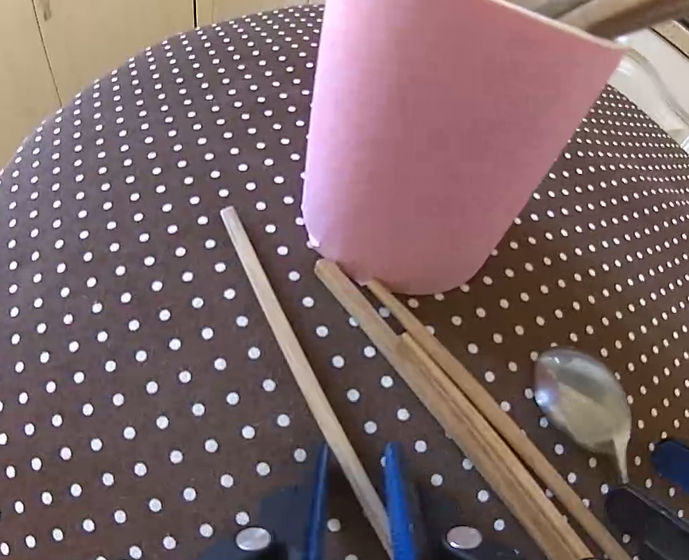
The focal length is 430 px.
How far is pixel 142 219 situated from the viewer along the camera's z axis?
14.9 centimetres

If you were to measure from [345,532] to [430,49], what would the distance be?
11.7 cm

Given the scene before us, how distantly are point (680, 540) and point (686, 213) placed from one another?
0.23 meters

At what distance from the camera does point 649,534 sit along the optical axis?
0.10 metres

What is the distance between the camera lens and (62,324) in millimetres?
124

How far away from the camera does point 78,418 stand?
0.357 feet

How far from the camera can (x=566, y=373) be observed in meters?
0.13

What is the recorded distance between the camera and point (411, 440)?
0.12m

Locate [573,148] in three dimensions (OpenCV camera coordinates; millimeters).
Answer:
(134, -83, 221)

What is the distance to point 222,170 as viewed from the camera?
0.552 ft

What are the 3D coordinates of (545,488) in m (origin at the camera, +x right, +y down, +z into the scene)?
(0.065, 0.065, 0.115)

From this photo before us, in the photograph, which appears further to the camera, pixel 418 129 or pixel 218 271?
pixel 218 271

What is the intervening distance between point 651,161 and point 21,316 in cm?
37.8

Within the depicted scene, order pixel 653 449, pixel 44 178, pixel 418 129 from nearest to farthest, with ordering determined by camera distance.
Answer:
pixel 418 129
pixel 653 449
pixel 44 178

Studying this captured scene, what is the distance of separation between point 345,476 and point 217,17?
1.19 meters

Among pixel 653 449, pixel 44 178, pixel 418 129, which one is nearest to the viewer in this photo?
pixel 418 129

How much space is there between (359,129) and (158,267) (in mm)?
86

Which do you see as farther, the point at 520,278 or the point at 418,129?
the point at 520,278

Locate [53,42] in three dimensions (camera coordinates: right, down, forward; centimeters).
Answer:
(-65.2, -57.8, 69.6)

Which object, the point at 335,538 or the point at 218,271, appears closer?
the point at 335,538

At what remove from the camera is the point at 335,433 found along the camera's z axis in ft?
0.38

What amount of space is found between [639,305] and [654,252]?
0.156 ft

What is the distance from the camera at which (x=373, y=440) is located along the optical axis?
0.387ft
